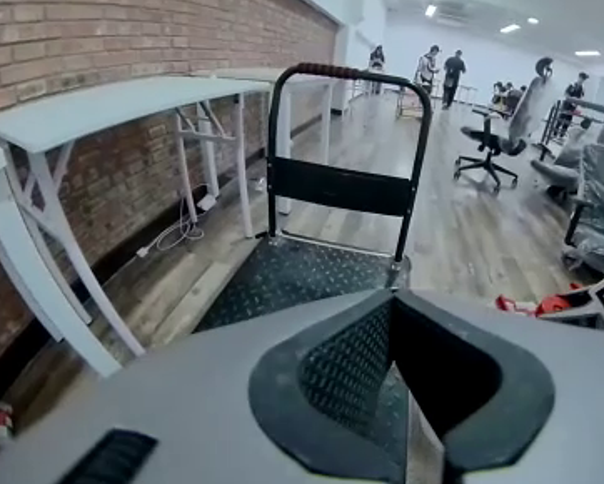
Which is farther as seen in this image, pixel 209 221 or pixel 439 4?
pixel 439 4

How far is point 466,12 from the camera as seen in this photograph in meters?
2.48

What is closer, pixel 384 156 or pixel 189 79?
pixel 189 79

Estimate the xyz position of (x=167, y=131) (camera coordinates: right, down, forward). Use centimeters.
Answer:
(-70.7, -50.9, 120.0)

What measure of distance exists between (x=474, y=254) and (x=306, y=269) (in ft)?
2.98

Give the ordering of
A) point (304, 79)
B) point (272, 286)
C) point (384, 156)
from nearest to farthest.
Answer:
point (272, 286) → point (304, 79) → point (384, 156)

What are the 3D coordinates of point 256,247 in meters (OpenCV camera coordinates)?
(-0.177, 0.024, 1.033)

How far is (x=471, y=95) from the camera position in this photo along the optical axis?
3374mm

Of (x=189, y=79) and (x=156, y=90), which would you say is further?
(x=189, y=79)

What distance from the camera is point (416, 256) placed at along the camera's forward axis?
119.3cm

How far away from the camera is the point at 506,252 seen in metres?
1.13

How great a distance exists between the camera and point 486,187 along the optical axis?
172.6 centimetres

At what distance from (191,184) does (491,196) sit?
2154 mm

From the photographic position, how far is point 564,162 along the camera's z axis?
141.3cm

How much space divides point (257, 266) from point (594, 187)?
1.87 m

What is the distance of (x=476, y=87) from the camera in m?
3.23

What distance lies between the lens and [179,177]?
1396mm

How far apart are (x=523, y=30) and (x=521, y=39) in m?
0.16

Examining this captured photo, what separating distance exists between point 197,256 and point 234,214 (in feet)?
1.18

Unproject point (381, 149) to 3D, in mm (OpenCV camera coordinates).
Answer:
(805, -962, 2429)

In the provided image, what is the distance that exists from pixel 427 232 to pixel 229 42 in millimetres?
1704

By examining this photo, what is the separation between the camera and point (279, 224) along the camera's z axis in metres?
1.45

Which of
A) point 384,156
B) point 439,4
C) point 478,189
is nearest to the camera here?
point 478,189
